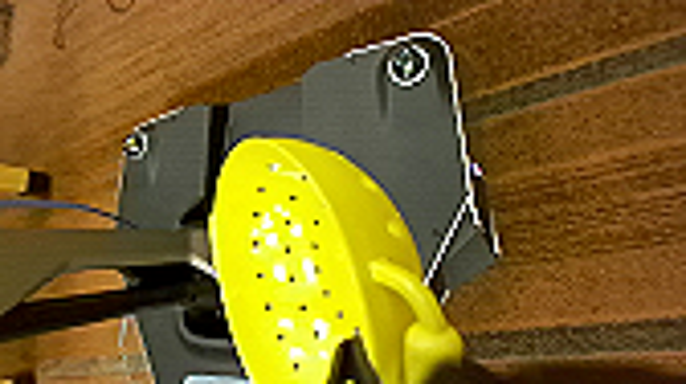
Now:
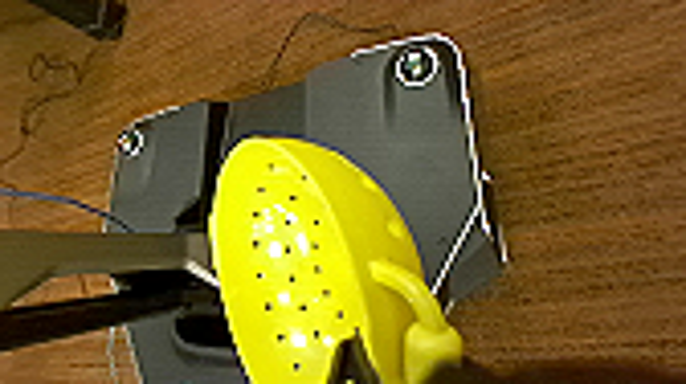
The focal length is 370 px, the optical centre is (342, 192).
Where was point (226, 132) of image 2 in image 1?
[227, 133]
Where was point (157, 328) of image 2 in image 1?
[165, 321]
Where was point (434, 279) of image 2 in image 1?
[426, 271]
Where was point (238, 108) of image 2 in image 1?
[238, 109]
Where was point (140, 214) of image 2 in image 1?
[147, 214]
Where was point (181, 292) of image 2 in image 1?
[186, 284]
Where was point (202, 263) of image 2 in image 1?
[207, 259]
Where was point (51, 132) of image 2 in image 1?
[55, 137]
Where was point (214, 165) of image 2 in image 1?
[216, 165]
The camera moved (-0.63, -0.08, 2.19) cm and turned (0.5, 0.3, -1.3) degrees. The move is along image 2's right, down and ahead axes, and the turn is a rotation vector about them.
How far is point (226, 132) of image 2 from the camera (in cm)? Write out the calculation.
In image 1: (227, 133)
Lens distortion: small
With the camera's turn undone = (227, 133) rotated by (-0.5, -0.3, 1.3) degrees = (226, 134)
Shift in y = 134 - 132 = 2 px, too small to triangulate
Depth by eye ≈ 66.7 cm
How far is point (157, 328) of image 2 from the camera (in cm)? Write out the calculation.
In image 1: (165, 321)
Lens distortion: small
With the camera's turn undone = (165, 321) rotated by (-0.5, -0.3, 1.3) degrees = (159, 321)
Shift in y = 321 - 328 = -7 px, too small to triangulate
Depth by eye ≈ 57.6 cm
